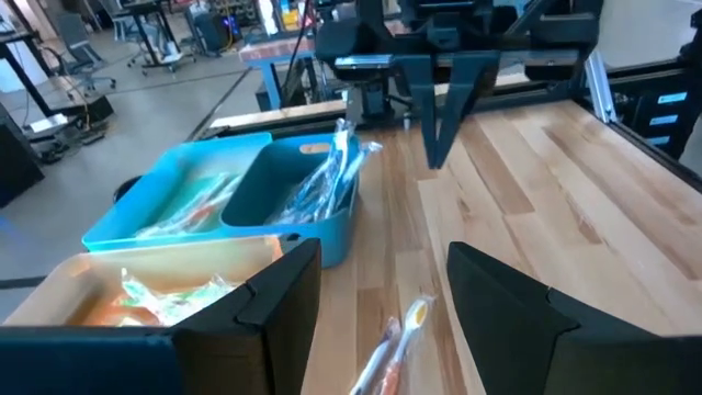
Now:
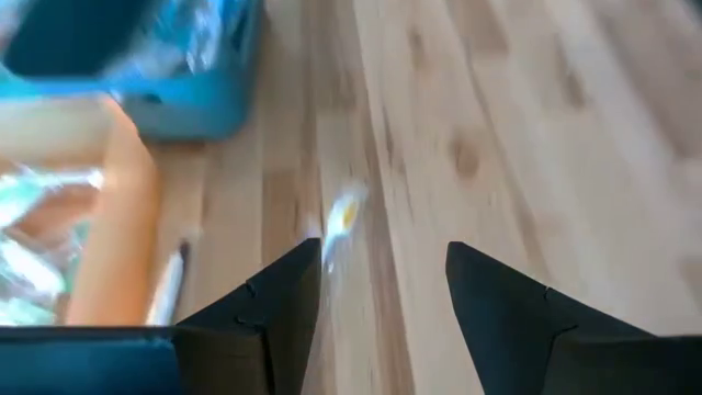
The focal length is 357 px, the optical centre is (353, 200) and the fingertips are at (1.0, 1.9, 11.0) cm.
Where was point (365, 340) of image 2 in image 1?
out of view
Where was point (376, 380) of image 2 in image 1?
out of view
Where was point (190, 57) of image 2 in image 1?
[315, 215]
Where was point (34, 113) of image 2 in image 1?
[226, 247]
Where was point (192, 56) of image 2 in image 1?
[316, 214]
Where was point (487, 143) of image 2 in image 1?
[522, 266]
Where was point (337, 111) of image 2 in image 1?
[409, 250]
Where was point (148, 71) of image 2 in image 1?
[292, 223]
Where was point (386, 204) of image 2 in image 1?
[448, 311]
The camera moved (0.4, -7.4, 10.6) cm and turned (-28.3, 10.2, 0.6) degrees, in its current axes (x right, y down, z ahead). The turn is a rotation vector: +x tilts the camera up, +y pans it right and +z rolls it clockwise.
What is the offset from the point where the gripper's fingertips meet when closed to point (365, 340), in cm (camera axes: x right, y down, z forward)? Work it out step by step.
In image 1: out of view, so can't triangulate
Depth by eye ~ 21.7 cm
Right of the camera = (x - centre x) * depth / focal length = (365 - 353) * 21.7 / 357 = 0.7 cm
Down from the camera = (y - centre y) * depth / focal length = (340 - 200) * 21.7 / 357 = 8.5 cm
Offset = (right, down, depth) - fingertips = (0.7, 8.5, 21.7) - (1.0, 1.9, 11.0) = (-0.3, 6.6, 10.7) cm
Between the fingers? no
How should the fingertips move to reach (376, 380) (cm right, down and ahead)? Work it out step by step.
In image 1: out of view, so can't triangulate
Depth by eye ~ 20.7 cm
Right of the camera = (x - centre x) * depth / focal length = (376 - 353) * 20.7 / 357 = 1.3 cm
Down from the camera = (y - centre y) * depth / focal length = (380 - 200) * 20.7 / 357 = 10.4 cm
Offset = (right, down, depth) - fingertips = (1.3, 10.4, 20.7) - (1.0, 1.9, 11.0) = (0.3, 8.5, 9.7) cm
Between the fingers? no
